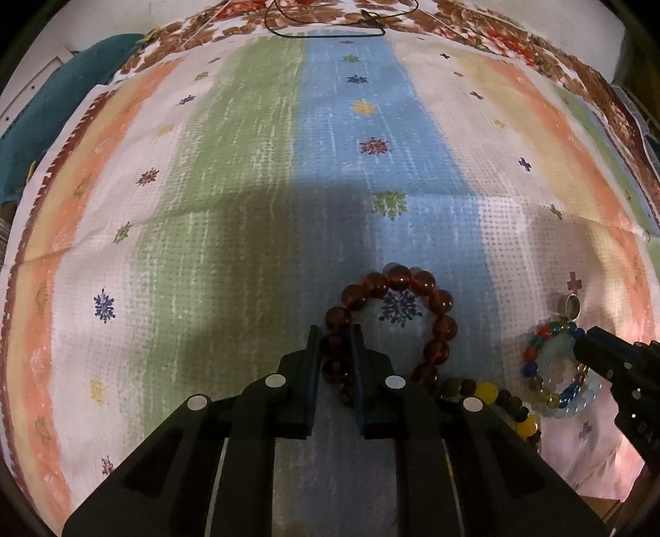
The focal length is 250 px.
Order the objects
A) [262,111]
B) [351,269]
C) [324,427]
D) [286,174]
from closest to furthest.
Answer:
[324,427] → [351,269] → [286,174] → [262,111]

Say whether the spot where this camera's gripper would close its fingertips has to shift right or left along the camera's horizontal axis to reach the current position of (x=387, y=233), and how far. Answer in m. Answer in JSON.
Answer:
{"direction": "right", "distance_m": 0.030}

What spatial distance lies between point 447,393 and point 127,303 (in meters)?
0.19

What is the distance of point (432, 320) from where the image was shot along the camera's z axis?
121 mm

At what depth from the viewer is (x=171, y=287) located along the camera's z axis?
0.12 meters

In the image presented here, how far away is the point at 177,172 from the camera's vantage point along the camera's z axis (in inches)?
6.23

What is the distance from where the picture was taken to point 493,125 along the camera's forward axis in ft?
0.60

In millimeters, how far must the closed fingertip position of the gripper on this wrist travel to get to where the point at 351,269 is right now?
38

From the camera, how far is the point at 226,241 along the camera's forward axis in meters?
0.14

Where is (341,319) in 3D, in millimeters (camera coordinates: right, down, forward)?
(3, 22, 118)

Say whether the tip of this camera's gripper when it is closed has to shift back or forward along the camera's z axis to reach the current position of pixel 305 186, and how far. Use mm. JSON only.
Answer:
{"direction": "forward", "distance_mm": 20}

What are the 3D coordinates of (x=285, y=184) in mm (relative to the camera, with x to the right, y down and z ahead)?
(-31, -55, 151)

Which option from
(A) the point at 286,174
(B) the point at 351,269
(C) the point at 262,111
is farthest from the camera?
(C) the point at 262,111

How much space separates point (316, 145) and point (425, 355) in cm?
15.2

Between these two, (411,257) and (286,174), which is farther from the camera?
(286,174)

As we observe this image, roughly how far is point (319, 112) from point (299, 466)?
0.24 m

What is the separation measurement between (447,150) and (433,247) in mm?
91

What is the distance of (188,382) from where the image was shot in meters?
0.11

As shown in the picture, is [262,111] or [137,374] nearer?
[137,374]

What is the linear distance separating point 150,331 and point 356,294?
0.12 meters

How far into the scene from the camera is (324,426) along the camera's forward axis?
0.10 meters

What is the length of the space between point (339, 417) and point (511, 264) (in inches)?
5.21

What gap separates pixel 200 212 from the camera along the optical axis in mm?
143

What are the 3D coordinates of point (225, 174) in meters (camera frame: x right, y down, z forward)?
(-0.076, -0.068, 0.155)

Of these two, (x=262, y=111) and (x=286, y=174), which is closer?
(x=286, y=174)

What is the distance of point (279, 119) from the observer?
17.7 centimetres

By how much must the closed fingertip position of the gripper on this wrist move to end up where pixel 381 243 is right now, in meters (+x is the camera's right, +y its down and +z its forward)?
(0.026, -0.050, 0.005)
